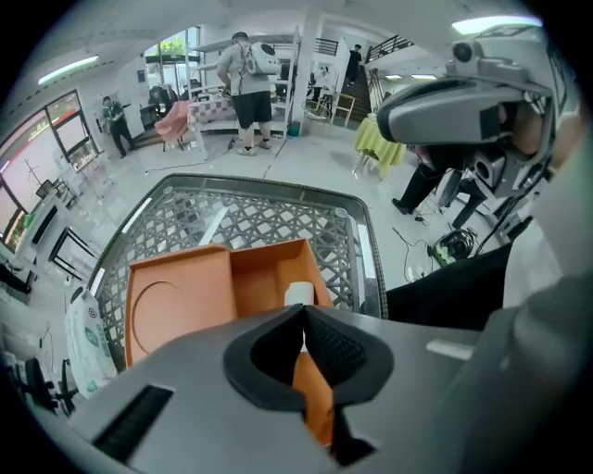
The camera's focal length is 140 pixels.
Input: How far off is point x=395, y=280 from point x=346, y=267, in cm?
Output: Roughly 95.3 centimetres
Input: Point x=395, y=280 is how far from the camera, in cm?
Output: Roughly 90.1 centimetres
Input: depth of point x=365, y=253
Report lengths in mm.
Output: Roughly 266 millimetres
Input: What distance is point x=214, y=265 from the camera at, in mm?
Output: Roughly 136 millimetres
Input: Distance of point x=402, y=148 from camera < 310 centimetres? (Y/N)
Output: Y
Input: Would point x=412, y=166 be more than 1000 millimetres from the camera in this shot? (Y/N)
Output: Y
